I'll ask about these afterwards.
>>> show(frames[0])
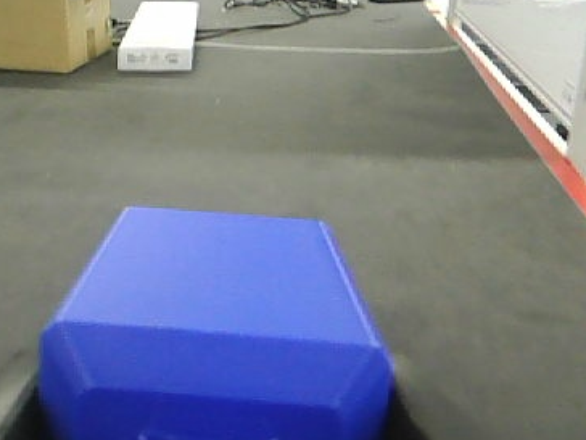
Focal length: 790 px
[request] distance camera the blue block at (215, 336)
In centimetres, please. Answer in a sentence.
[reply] I'd estimate 10.0 cm.
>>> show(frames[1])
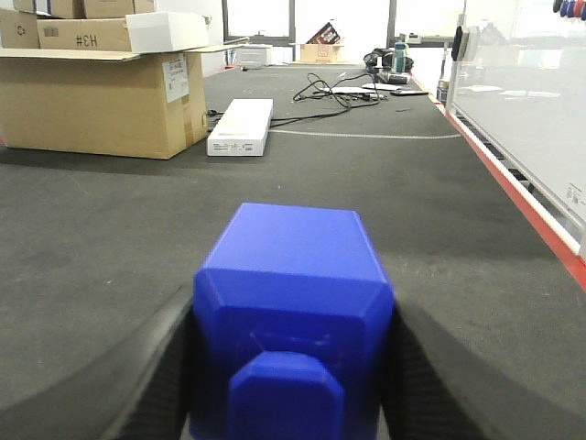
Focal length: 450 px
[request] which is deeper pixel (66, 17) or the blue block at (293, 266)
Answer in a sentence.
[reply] Pixel (66, 17) is farther.
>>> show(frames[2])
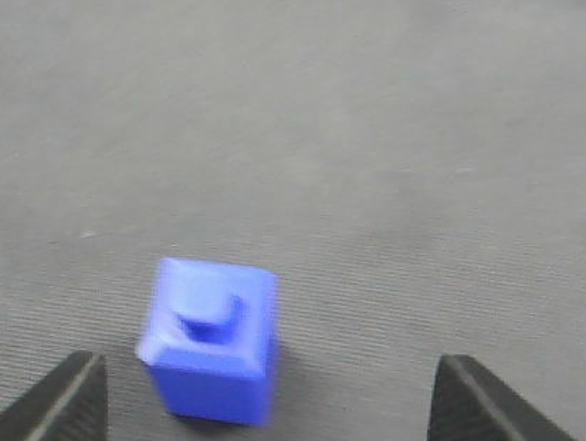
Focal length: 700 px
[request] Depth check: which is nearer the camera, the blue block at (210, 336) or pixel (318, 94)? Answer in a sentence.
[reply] It's the blue block at (210, 336).
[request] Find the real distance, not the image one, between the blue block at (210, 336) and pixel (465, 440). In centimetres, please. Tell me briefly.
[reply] Roughly 17.6 cm in a straight line.
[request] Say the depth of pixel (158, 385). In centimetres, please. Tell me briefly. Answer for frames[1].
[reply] Roughly 8.1 cm.
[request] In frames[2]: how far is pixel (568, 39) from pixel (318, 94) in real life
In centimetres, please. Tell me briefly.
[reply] approx 16.8 cm
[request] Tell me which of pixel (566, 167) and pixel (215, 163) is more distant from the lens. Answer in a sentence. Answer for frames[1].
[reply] Pixel (215, 163) is farther.
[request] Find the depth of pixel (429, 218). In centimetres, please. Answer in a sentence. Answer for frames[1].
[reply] It's 79.5 cm away.
